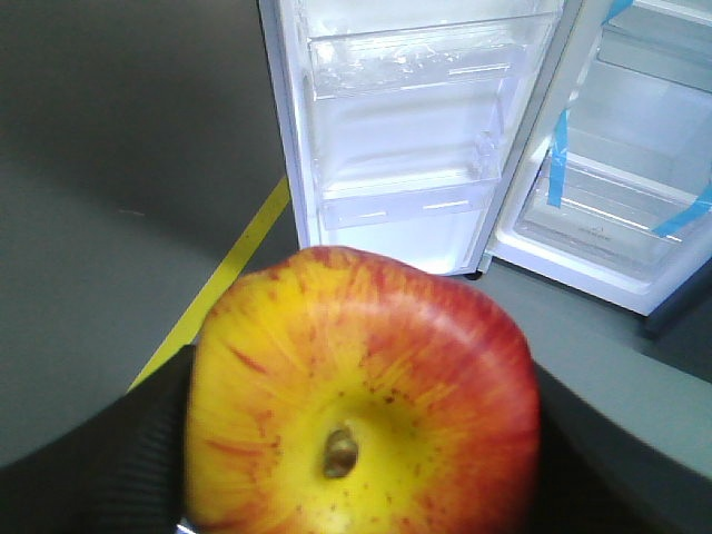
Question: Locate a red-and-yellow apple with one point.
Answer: (363, 391)

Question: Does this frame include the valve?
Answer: Nope

